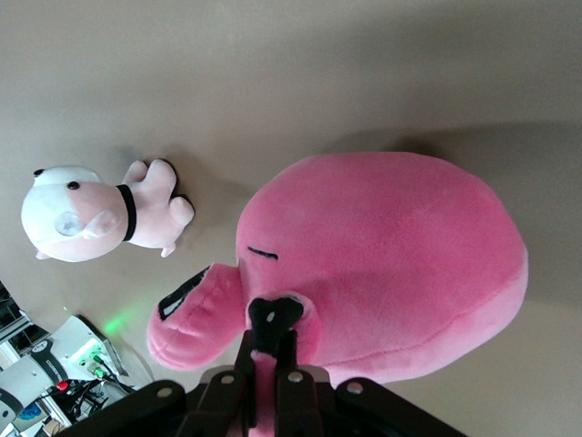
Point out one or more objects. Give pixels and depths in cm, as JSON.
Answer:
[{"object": "pink toy", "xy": [382, 264], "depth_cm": 18.2}]

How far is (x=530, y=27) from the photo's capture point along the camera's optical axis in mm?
219

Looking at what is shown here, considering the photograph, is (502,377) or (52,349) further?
(52,349)

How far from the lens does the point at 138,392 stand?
109 millimetres

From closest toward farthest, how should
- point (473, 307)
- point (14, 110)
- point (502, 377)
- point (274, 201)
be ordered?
point (473, 307) → point (274, 201) → point (502, 377) → point (14, 110)

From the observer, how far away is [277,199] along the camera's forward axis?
21.1 cm

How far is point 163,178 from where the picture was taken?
1.511 feet

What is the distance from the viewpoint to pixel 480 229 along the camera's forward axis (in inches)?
7.58

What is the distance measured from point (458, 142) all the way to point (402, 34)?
0.299ft

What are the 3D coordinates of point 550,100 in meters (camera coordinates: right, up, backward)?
(0.171, 0.078, -0.232)

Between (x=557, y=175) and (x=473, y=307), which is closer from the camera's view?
(x=473, y=307)

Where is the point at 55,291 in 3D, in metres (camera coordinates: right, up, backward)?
(-0.726, -0.224, -1.092)

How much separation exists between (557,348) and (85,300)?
3.435 feet

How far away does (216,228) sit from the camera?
493mm

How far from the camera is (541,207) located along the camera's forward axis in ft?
0.871

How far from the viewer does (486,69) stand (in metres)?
0.242

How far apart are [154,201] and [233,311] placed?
1.018ft

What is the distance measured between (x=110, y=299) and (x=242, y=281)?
79.8 centimetres
